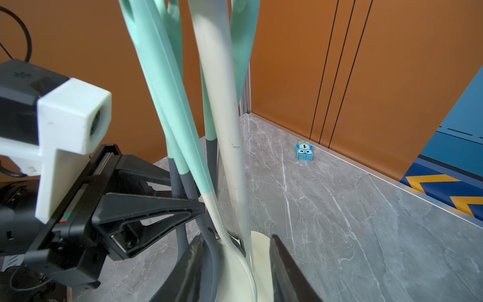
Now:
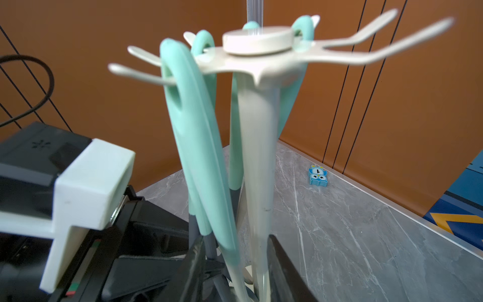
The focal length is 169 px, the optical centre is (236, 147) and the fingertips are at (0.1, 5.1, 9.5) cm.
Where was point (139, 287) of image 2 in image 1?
[126, 217]
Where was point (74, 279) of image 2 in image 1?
[66, 211]
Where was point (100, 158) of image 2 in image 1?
[77, 91]
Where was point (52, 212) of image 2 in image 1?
[38, 134]
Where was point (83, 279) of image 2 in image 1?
[73, 211]
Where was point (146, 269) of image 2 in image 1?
[131, 205]
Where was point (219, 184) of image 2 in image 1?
[180, 105]
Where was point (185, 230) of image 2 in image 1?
[167, 177]
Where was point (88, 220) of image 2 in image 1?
[71, 144]
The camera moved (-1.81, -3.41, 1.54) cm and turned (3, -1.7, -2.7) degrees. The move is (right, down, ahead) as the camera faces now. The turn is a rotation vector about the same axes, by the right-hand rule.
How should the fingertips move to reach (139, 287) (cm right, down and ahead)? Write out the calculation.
Match in image 1: (126, 217)
Lens distortion: small
With the camera's turn undone = (126, 217) rotated by (-3, 1.7, 2.7) degrees = (127, 221)
Parallax in y = 221 − 287 = -66 px
Pixels from centre = 221 − 147 = 74 px
Depth = (focal length × move down − pixels from centre × move ahead) ÷ parallax = (169 × (-3.41) − 74 × 1.54) ÷ (-66) = (-576.29 − 113.96) ÷ (-66) = -690.25 ÷ (-66) = 10.5 cm
Right of the camera ≈ -6.0 cm
Down from the camera ≈ 8.1 cm
From the fingertips = (right, down, depth) − fingertips = (-6.0, 8.1, 10.5) − (0.1, 5.1, 9.5) = (-6.1, 3.0, 1.0) cm
Between the fingers? no
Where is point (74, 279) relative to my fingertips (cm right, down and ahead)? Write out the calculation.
Match in image 1: (66, 211)
Lens distortion: small
With the camera's turn undone = (66, 211) rotated by (-3, 1.7, 2.7) degrees = (70, 211)
Parallax in y = 211 − 279 = -68 px
Pixels from centre = 211 − 147 = 64 px
Depth = (focal length × move down − pixels from centre × move ahead) ÷ parallax = (169 × (-3.41) − 64 × 1.54) ÷ (-68) = (-576.29 − 98.56) ÷ (-68) = -674.85 ÷ (-68) = 9.9 cm
Right of the camera ≈ -9.5 cm
Down from the camera ≈ 7.2 cm
From the fingertips = (right, down, depth) − fingertips = (-9.5, 7.2, 9.9) − (0.1, 5.1, 9.5) = (-9.6, 2.1, 0.4) cm
Between the fingers? no
